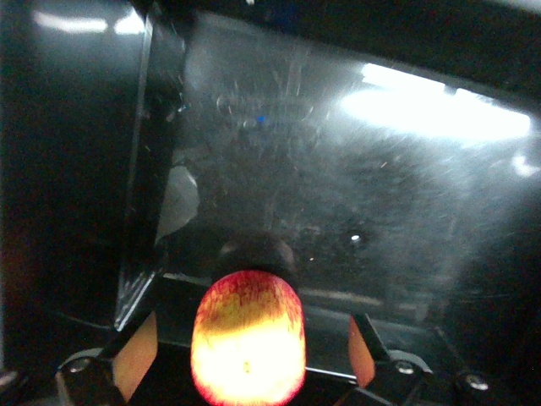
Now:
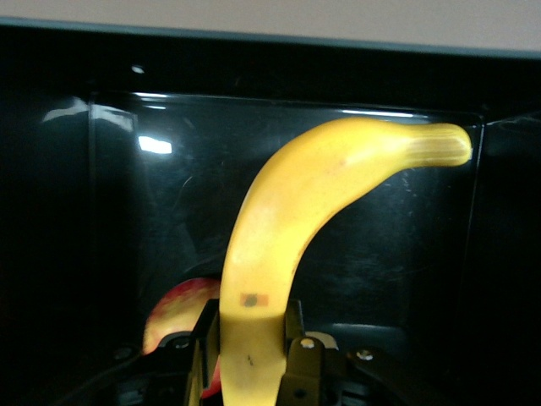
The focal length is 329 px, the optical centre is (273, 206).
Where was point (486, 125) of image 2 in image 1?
out of view
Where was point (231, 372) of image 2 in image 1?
out of view
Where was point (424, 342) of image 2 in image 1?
[478, 369]
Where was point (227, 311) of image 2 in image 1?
moved
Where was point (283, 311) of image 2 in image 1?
moved
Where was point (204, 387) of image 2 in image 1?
on the gripper
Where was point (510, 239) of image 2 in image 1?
out of view
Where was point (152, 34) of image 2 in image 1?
out of view
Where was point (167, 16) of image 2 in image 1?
out of view
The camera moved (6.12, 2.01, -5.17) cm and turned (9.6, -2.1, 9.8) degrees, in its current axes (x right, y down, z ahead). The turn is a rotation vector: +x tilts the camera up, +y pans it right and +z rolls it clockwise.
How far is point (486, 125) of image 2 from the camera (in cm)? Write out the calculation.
In image 1: out of view, so can't triangulate
Estimated depth ≈ 24.5 cm
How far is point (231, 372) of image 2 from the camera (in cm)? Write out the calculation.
In image 1: out of view, so can't triangulate
Estimated depth ≈ 14.4 cm
